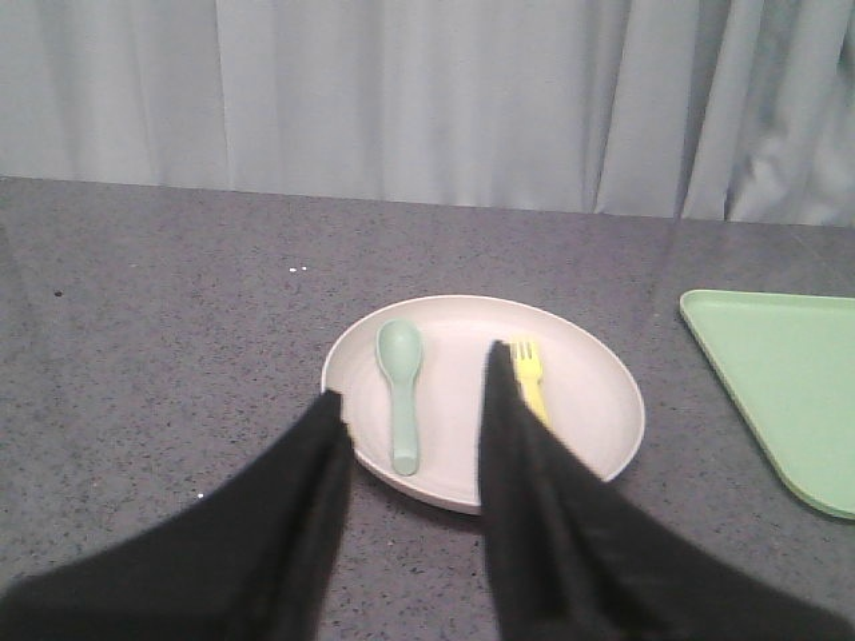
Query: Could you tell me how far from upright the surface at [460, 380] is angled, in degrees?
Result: Approximately 85°
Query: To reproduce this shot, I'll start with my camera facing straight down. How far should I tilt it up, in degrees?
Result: Approximately 56°
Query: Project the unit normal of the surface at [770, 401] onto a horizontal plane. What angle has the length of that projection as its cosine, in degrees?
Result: Approximately 89°
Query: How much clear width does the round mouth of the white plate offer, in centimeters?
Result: Approximately 20.5 cm
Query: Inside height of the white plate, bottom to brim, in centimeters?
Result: Approximately 3.0 cm
